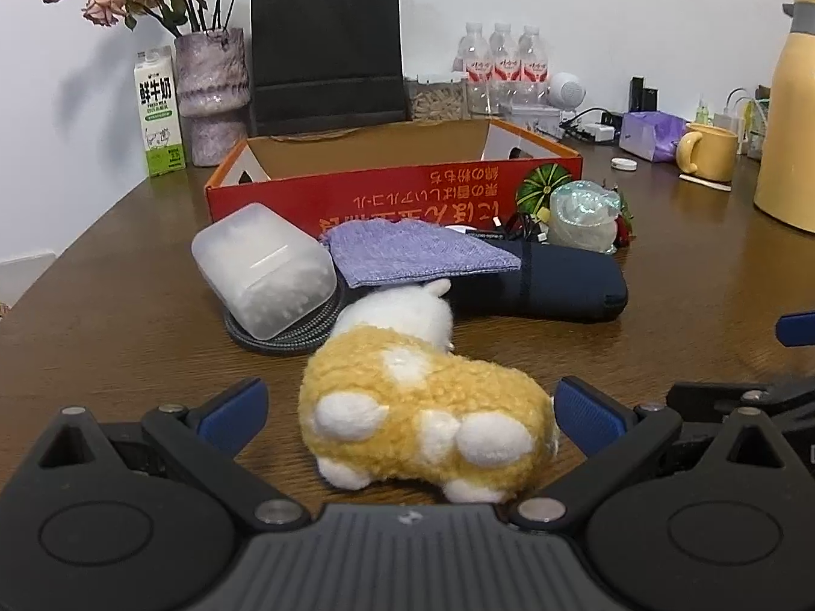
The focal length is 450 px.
Pick the farther one: the frosted plastic box at pixel 261,268 or the black paper bag. Answer in a sentence.
In this photo, of the frosted plastic box at pixel 261,268 and the black paper bag, the more distant one is the black paper bag.
Quick one: is the frosted plastic box at pixel 261,268 under 10 cm wide? True or false?
True.
What's the depth of the milk carton in this frame (cm)? Answer in a sentence.
The z-distance from the camera to the milk carton is 68.9 cm.
Which of these two is further from the camera: the dark blue pouch, the open red cardboard box at pixel 390,179? Answer in a sentence.
Comparing how far the dark blue pouch and the open red cardboard box at pixel 390,179 are from the camera, the farther is the open red cardboard box.
